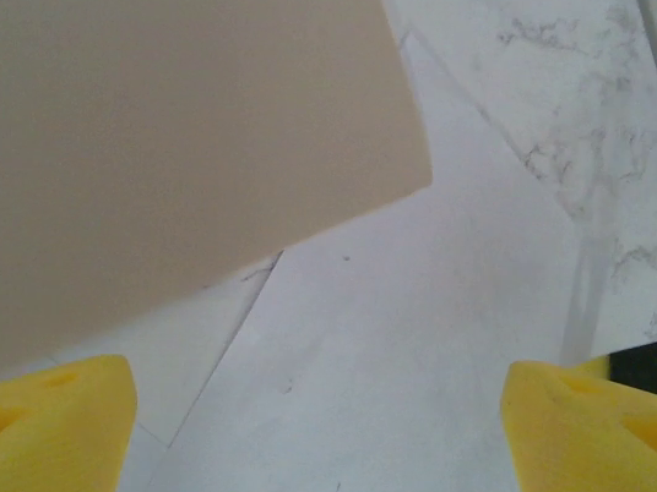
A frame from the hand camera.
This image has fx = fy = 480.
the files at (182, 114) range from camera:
166 millimetres.
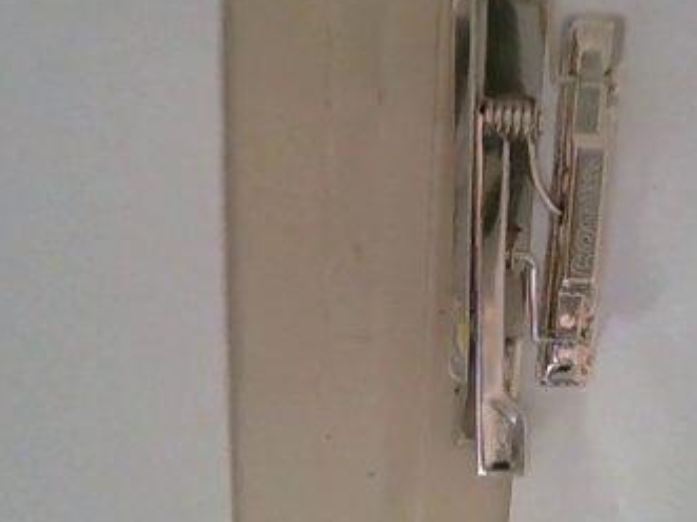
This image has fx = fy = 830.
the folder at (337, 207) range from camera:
159 millimetres.
